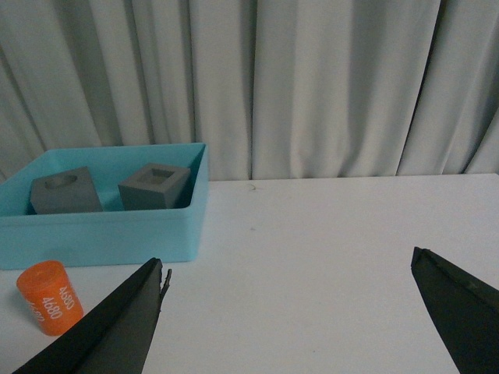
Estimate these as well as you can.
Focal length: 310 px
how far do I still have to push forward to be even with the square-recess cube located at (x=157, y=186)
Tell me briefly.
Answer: The axial distance from the jaws to the square-recess cube located at (x=157, y=186) is 0.362 metres.
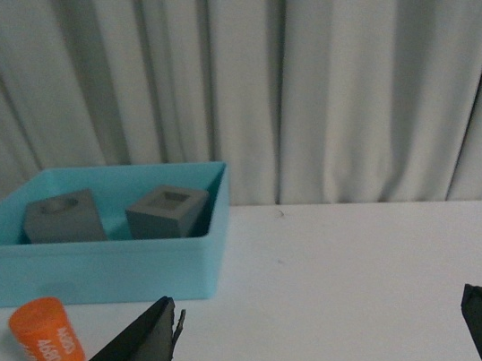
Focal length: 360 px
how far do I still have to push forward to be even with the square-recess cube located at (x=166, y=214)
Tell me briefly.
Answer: The axial distance from the jaws to the square-recess cube located at (x=166, y=214) is 0.357 metres.
